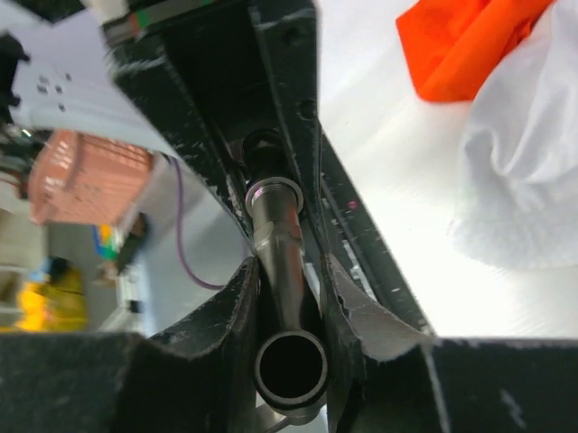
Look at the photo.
Prompt: what depth is the surface at (306,179) at
Roughly is fine.
Response: 18 cm

Prompt: what depth is the surface at (404,181) at
Roughly is fine.
Response: 45 cm

Prompt: what depth is the surface at (536,252) at
Roughly is fine.
Response: 33 cm

Prompt: what depth is the surface at (260,320) at
Roughly is fine.
Response: 12 cm

Prompt: what depth is the surface at (50,198) at
Roughly is fine.
Response: 84 cm

Prompt: what depth is the surface at (472,163) at
Roughly is fine.
Response: 31 cm

Prompt: What's the distance from my viewpoint to the surface at (532,216)? Roughly is fine.
Response: 33 cm

Prompt: Distance of the surface at (306,179) relative to the surface at (472,163)? Roughly is fine.
Response: 19 cm

